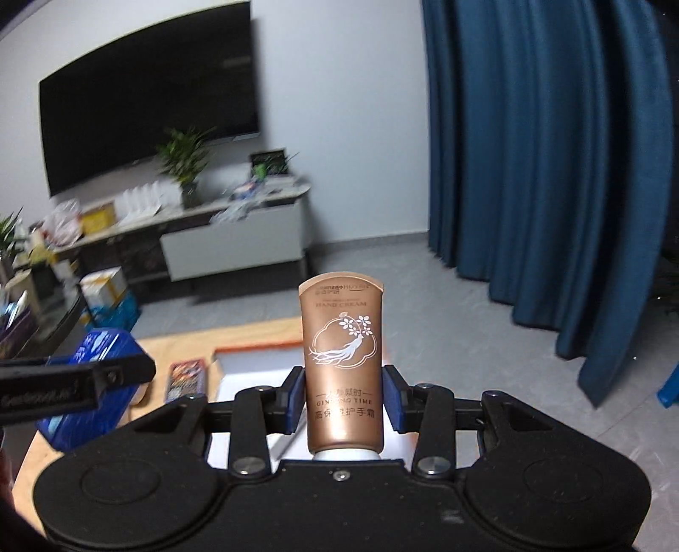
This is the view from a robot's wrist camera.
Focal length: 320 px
Determine whether the spot at (301, 221) or the spot at (537, 268) is closer to the camera. spot at (537, 268)
Determine whether the bronze hand cream tube @ (343, 361) is positioned at a distance of less than 60 millimetres from the camera. Reply YES or NO. NO
Could you check if the orange-rimmed white tray @ (251, 365) is closer to the camera than 300 millimetres? Reply YES or NO. NO
What's the z-distance of the spot at (194, 126) from the camera, in millimetres? Digits only. 1341
